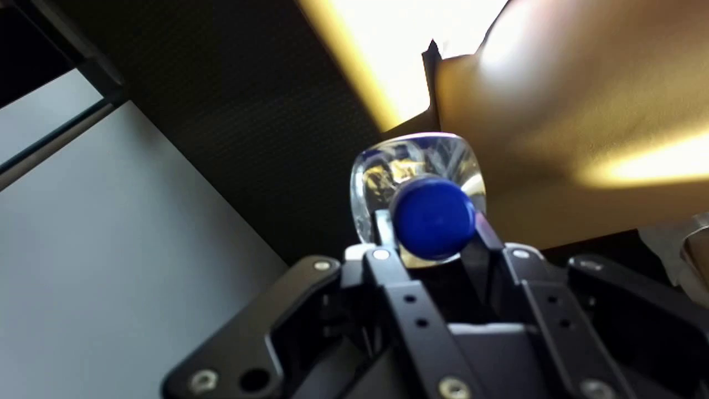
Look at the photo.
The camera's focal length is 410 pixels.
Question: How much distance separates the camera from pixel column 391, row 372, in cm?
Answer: Estimated at 8.3 centimeters.

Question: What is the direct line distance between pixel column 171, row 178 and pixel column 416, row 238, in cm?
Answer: About 163.9 centimeters, straight-line.

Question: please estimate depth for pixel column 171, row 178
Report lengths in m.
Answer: Somewhere near 1.608 meters.

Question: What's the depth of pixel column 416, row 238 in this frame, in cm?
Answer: It's 15.6 centimeters away.

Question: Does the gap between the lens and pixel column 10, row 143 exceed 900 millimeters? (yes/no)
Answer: yes

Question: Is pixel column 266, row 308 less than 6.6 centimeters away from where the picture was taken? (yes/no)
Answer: no

